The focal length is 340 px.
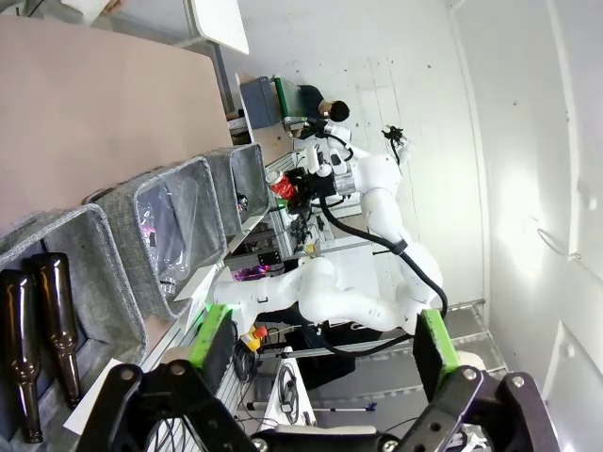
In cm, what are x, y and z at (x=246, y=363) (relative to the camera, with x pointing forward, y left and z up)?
(121.3, 20.7, -49.7)

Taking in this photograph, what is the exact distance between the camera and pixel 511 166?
8.468 feet

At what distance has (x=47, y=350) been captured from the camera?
33.0cm

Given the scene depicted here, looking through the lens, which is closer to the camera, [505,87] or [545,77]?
[545,77]

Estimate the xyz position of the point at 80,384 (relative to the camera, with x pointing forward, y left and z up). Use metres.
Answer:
(0.348, 0.288, -0.200)

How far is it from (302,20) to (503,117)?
2.318 meters

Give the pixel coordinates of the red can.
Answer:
[281,186]

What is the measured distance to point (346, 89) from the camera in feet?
11.342

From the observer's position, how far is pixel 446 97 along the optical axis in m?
3.262

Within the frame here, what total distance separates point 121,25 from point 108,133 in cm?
201.2

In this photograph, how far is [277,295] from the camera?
1.053m

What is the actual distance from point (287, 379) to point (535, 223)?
224.0cm

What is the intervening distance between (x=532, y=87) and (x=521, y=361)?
2.489m

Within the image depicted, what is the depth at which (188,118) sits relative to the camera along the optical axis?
83.5 cm

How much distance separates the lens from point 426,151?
349.5 centimetres

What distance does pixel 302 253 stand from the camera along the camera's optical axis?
2.469 meters

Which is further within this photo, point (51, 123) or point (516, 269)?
point (516, 269)

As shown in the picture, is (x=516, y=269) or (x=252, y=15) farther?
(x=252, y=15)
